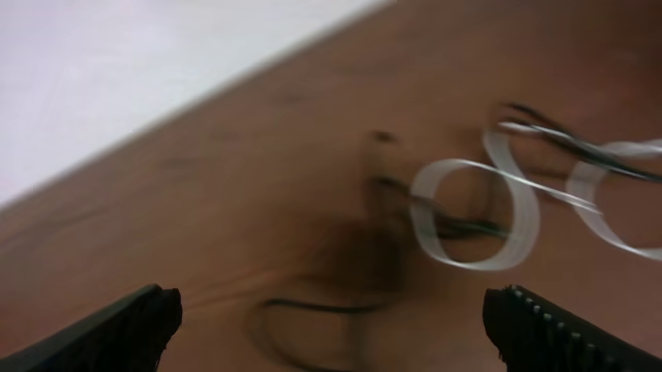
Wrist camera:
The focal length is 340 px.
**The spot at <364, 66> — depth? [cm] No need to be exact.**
48 cm

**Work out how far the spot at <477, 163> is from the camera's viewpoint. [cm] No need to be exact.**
35 cm

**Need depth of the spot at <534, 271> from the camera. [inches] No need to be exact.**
11 in

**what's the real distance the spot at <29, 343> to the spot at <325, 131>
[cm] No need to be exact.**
44 cm

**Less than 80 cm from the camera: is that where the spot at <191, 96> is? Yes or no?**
yes

